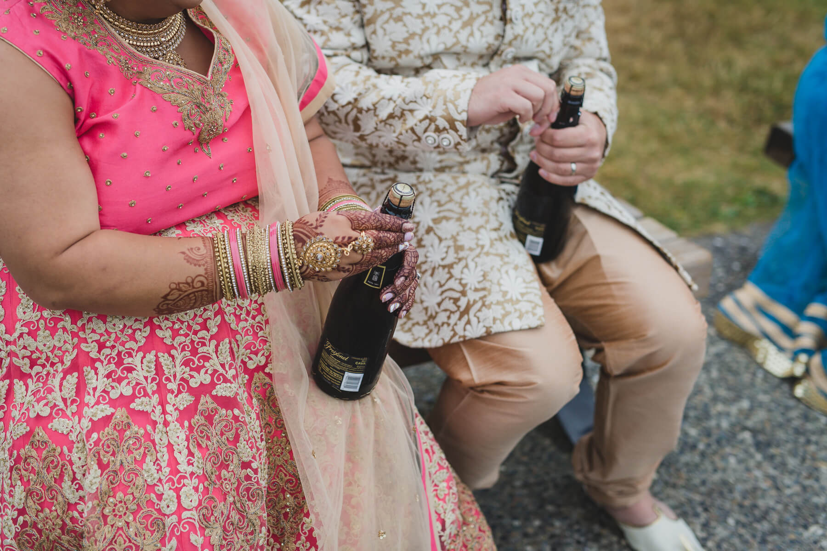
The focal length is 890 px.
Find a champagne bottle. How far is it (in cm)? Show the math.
Location: (360, 320)
Endpoints: (336, 396), (405, 183)
Apparent size = √((405 − 336)² + (396 − 183)²) = 224 px
Physical size ≈ 26.6 cm
Depth = focal length × physical size / apparent size = 890 × 26.6 / 224 = 105.7 cm
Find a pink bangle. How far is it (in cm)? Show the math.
Location: (238, 263)
Endpoints: (233, 231), (243, 297)
Apparent size = √((243 − 233)² + (297 − 231)²) = 67 px
Physical size ≈ 7.1 cm
Depth = focal length × physical size / apparent size = 890 × 7.1 / 67 = 94.3 cm
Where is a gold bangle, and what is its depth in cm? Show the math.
Location: (292, 256)
Endpoints: (285, 220), (297, 289)
Apparent size = √((297 − 285)² + (289 − 220)²) = 70 px
Physical size ≈ 7.5 cm
Depth = focal length × physical size / apparent size = 890 × 7.5 / 70 = 95.4 cm
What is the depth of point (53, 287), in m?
0.90
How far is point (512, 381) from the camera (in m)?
1.23
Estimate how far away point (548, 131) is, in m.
1.24
